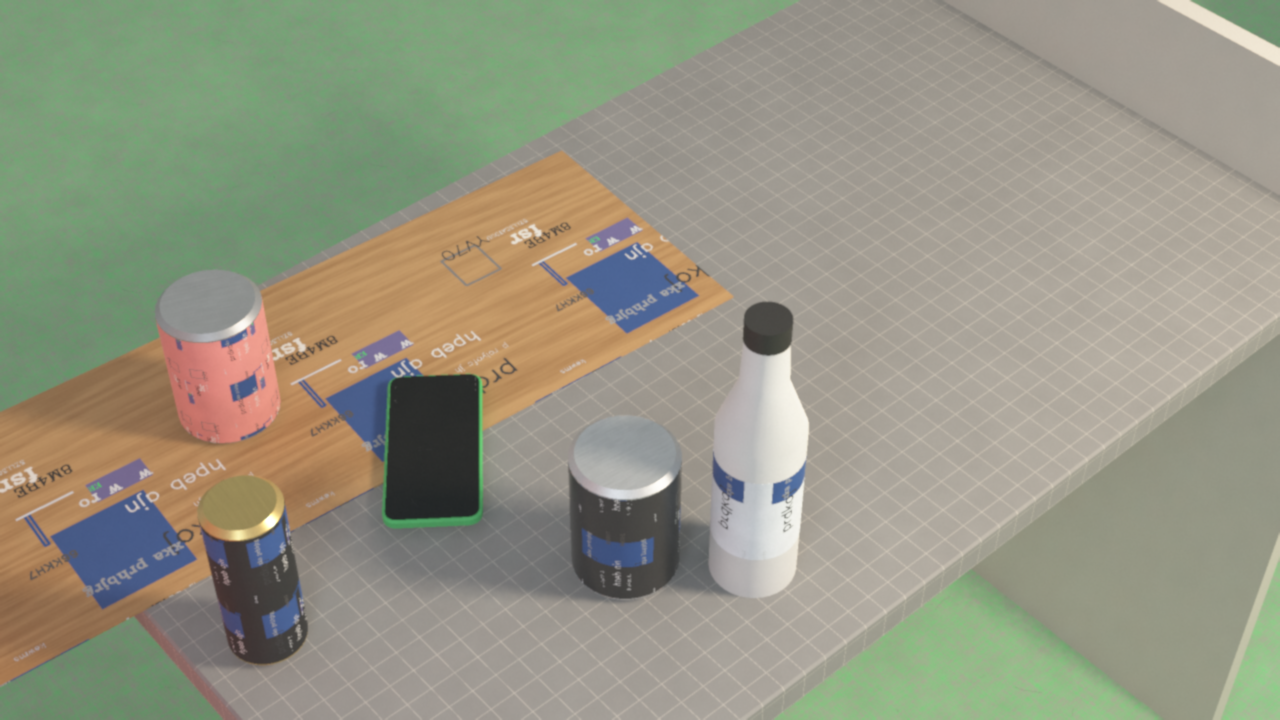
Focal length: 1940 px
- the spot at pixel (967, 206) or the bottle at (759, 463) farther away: The spot at pixel (967, 206).
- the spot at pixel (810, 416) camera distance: 4.7ft.
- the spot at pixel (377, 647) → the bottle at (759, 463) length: 0.9ft.
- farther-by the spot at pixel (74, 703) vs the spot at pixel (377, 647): 2.7ft.
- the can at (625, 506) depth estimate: 4.1ft.
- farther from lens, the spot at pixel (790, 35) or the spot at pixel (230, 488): The spot at pixel (790, 35).
